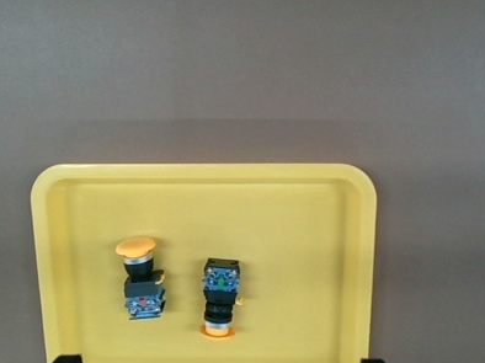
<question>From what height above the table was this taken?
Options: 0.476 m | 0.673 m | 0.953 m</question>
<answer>0.476 m</answer>
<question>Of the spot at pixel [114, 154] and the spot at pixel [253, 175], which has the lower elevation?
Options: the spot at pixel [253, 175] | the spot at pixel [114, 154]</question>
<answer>the spot at pixel [114, 154]</answer>
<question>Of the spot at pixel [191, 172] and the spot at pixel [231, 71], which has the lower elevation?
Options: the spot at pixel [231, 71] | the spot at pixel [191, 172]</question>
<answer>the spot at pixel [231, 71]</answer>
